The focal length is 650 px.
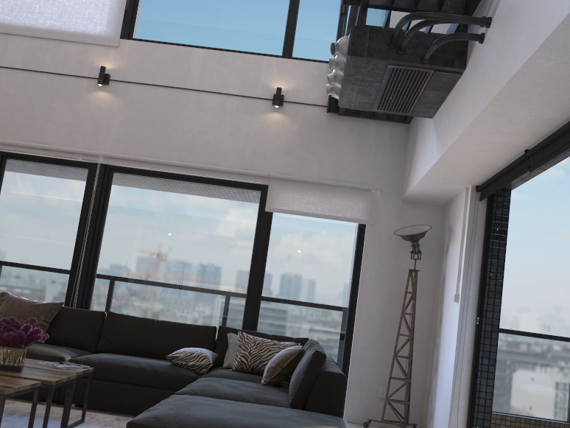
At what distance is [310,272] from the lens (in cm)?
610

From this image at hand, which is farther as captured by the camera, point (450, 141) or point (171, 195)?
point (171, 195)

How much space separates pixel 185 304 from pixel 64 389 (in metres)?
1.60

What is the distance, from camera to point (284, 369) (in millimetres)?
4514

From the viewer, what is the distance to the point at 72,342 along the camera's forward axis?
5427 mm

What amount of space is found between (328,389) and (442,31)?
255cm

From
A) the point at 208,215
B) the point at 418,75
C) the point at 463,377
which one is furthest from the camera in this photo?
the point at 208,215

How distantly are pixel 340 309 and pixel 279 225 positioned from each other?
976 millimetres

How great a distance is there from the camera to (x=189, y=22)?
649 cm

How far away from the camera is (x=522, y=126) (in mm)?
3575

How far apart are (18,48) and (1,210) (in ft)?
5.26

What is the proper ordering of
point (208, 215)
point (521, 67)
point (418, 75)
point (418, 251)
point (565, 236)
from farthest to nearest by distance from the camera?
1. point (565, 236)
2. point (208, 215)
3. point (418, 251)
4. point (418, 75)
5. point (521, 67)

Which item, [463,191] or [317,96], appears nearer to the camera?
[463,191]

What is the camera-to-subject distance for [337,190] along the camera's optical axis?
20.1ft

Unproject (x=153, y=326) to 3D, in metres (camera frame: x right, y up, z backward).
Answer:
(-1.11, -0.95, -5.49)

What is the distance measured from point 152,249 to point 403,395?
267 centimetres

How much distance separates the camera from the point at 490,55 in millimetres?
3397

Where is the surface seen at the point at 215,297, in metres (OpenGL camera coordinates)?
(-0.65, -0.78, -6.09)

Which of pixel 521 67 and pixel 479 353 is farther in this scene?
pixel 479 353

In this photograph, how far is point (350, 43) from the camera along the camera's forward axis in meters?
4.00

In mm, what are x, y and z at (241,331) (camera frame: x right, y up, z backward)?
(-364, -991, -5509)

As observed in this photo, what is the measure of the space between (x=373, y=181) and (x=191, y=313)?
2106mm

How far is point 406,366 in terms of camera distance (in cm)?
564
